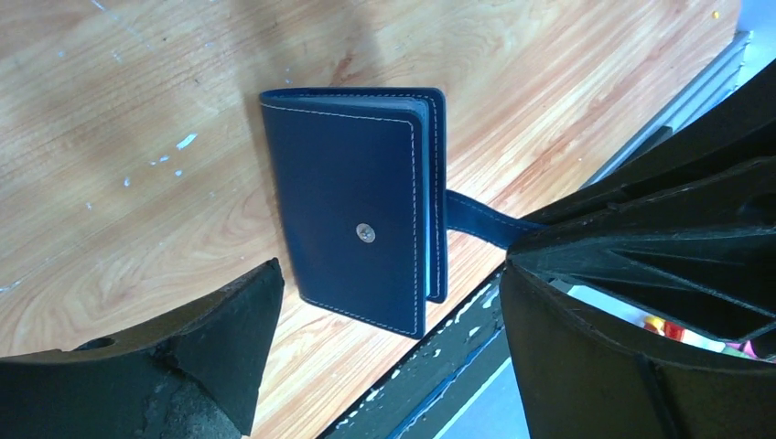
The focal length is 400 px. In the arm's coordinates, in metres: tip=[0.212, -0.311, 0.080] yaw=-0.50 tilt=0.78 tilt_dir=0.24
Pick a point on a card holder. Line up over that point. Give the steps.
Card holder: pixel (370, 208)
Going straight down, the gripper lands at: (351, 242)
Error right in the image ≈ 0.004 m
Error up in the image ≈ 0.018 m
Image right, in the arm's axes = (cos(yaw), sin(yaw)) = (cos(-0.50), sin(-0.50)) = (0.878, -0.479)
Image up, in the arm's axes = (-sin(yaw), cos(yaw)) = (0.479, 0.878)
Move = error right · image right + error up · image up = 0.004 · (0.878, -0.479) + 0.018 · (0.479, 0.878) = (0.012, 0.014) m
Target = tip + move = (0.212, -0.311) + (0.012, 0.014) = (0.224, -0.297) m
Length of the move = √(0.012² + 0.014²) = 0.018 m
Lined up to begin with (within 0.02 m)? 0.018 < 0.02, so yes
